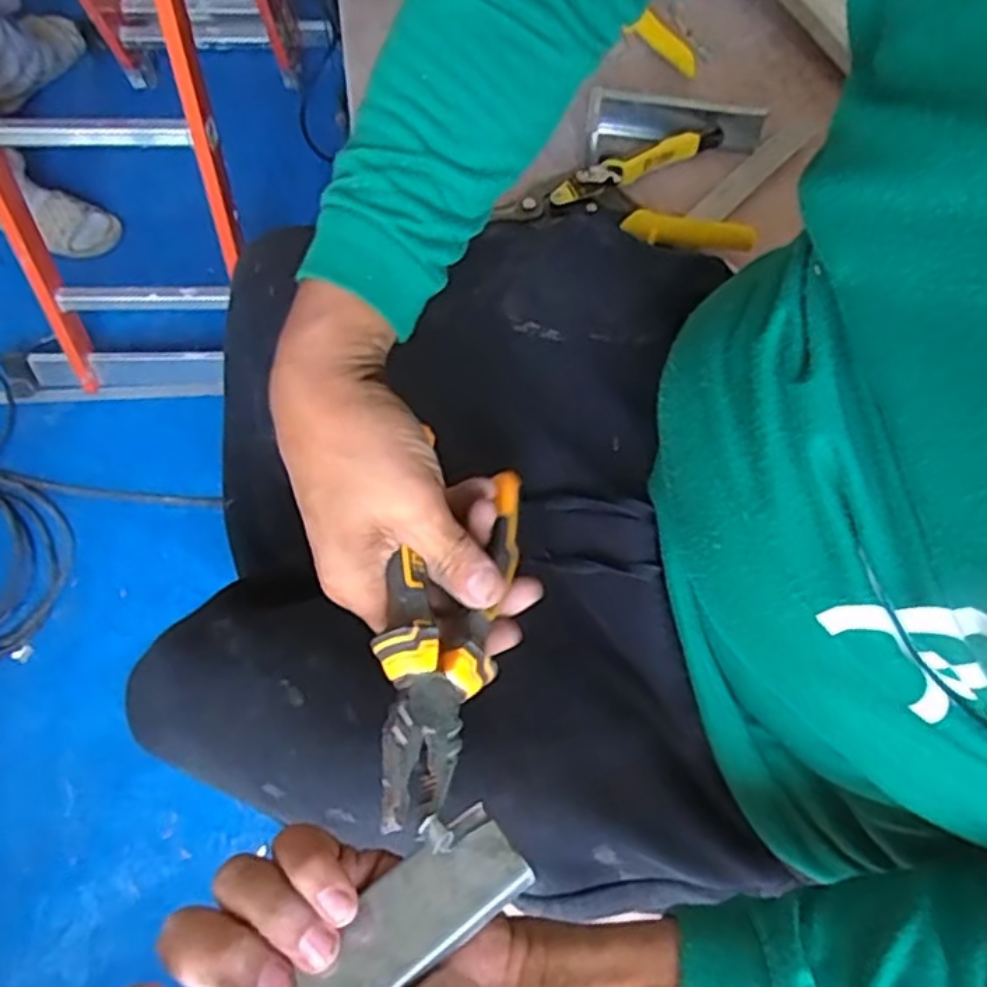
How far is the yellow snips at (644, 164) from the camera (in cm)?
70.2
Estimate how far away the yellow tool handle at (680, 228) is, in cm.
68.4
